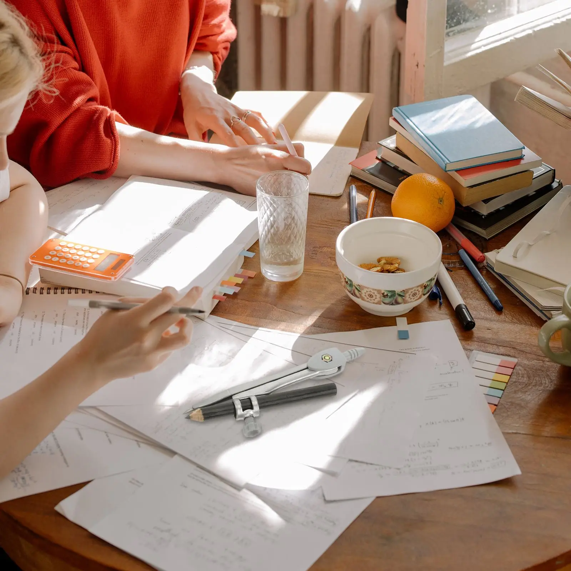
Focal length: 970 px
Measured from the camera, the white pen in hand seen at x=125, y=306 is 940 millimetres away.
Measured from the camera, the closed book seen at x=455, y=185 is 1191 millimetres away.
Measured from the camera, the point at x=245, y=454 is 906 millimetres away.
Measured from the camera, the textured glass tumbler seen at x=282, y=223 is 1108 millimetres away.
Measured from the camera, the blue hardcover book seen at x=458, y=132 is 1222 millimetres away.
Measured from the camera, the point at x=434, y=320 is 1052 millimetres away.
